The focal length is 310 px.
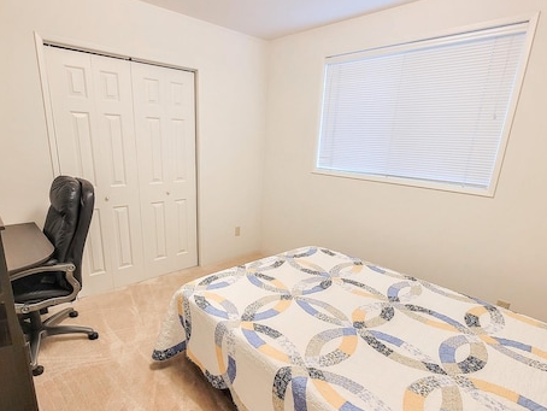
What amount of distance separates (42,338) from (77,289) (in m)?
0.54

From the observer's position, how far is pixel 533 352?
1.31m

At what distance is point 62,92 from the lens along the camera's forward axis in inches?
91.2

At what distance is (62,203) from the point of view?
1.86m

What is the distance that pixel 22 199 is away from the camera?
2.22m

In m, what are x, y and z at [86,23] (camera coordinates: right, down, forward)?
(-1.38, -1.32, 2.34)

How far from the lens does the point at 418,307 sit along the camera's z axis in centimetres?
164

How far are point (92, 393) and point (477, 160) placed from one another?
115 inches

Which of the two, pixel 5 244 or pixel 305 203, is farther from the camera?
pixel 305 203

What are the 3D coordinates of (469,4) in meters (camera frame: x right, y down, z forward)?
(1.32, -1.35, 2.25)

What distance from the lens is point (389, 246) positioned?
276 cm

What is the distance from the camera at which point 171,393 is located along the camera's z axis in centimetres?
165

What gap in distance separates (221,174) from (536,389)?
9.64 ft

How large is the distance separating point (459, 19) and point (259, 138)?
2.07 metres

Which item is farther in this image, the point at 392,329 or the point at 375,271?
the point at 375,271

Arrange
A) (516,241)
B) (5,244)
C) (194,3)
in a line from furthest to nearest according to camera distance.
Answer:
(194,3)
(516,241)
(5,244)

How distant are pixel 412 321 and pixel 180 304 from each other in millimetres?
1253

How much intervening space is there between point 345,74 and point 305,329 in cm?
243

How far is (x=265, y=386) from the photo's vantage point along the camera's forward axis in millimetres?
1221

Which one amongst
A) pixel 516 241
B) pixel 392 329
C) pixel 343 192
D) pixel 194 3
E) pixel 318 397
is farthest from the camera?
pixel 343 192

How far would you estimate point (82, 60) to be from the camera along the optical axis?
2.38 m

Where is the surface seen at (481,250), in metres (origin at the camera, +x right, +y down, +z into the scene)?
(1.52, 0.34, 2.30)

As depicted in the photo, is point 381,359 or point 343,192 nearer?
point 381,359
